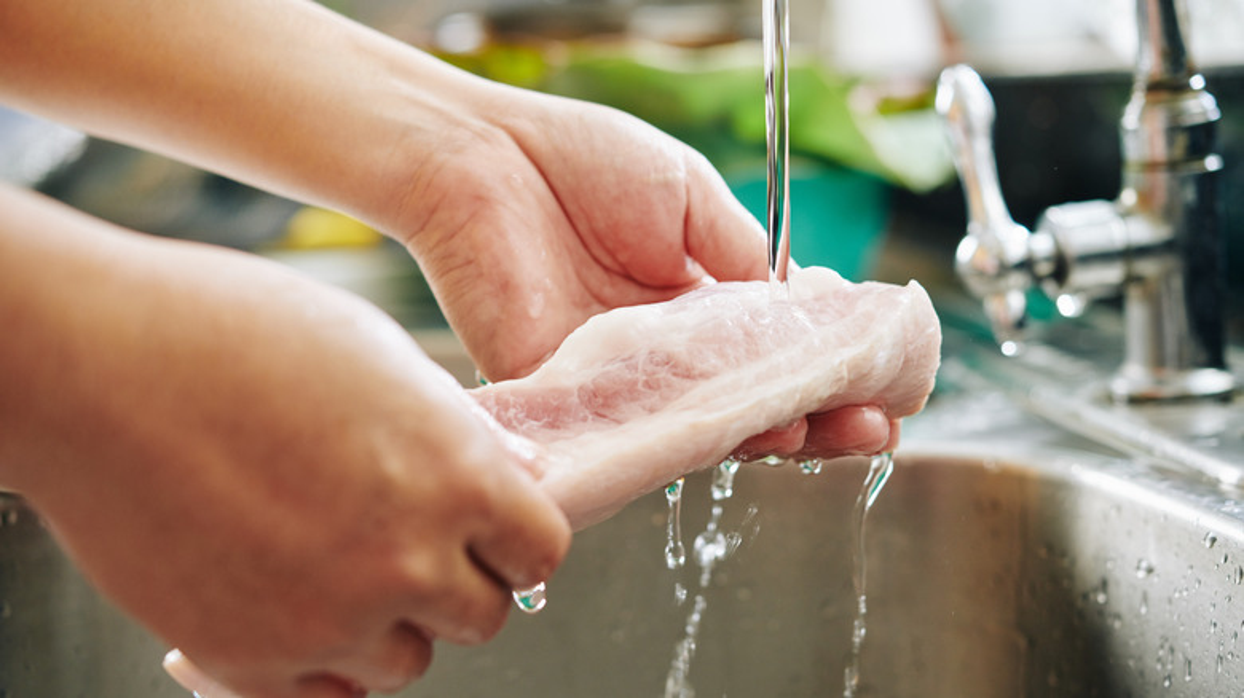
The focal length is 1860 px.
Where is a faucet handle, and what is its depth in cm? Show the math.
Location: (988, 209)
Edges: (956, 66), (1013, 352)
Size in pixels = √((1013 − 956)² + (352 − 66)²) = 292 px
True size ≈ 9.5 cm
Depth = focal length × true size ÷ size in pixels = 1860 × 9.5 ÷ 292 = 60.5 cm
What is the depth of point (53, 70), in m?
0.542
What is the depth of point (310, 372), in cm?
37.4
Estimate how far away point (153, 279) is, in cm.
37.8
